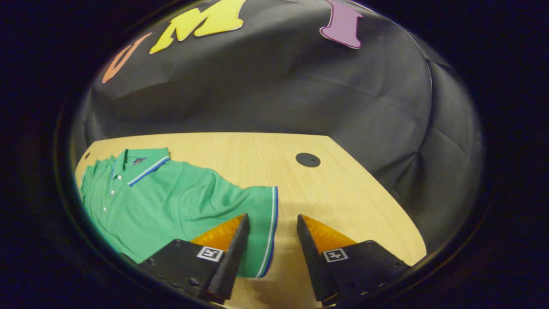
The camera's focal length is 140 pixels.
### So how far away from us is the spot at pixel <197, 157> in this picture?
244 mm

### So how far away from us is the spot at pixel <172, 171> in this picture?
189 mm

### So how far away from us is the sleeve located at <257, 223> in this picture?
141 mm

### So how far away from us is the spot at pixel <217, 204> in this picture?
157 mm

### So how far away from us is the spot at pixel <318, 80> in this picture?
307 mm

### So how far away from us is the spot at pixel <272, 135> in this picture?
372 mm

